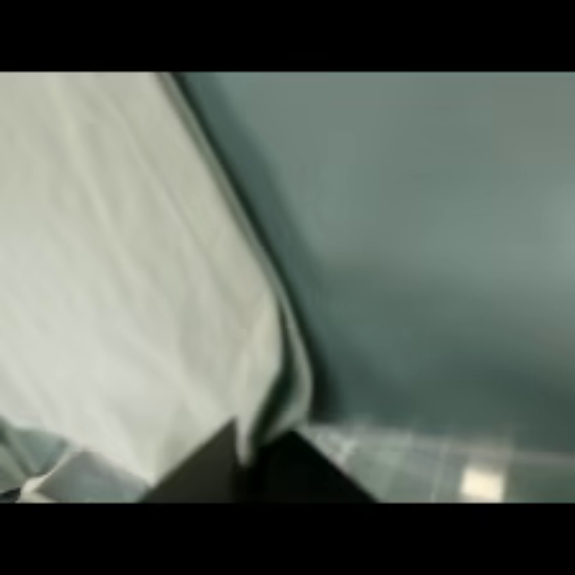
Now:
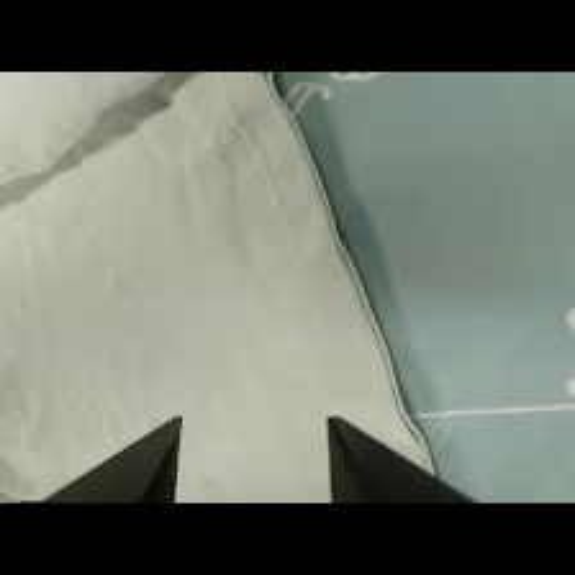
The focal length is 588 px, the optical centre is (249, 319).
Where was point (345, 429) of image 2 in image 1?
on the gripper
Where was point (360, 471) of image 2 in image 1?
on the gripper
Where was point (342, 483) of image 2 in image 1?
on the gripper
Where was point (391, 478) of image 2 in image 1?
on the gripper
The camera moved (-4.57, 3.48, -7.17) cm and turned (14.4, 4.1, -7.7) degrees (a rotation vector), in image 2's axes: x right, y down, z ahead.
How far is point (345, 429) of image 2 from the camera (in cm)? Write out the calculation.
Same point in image 1: it moves with the camera, so can't triangulate
Depth ≈ 18.2 cm
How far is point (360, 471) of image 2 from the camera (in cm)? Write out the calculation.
Same point in image 1: it moves with the camera, so can't triangulate
Depth ≈ 15.8 cm
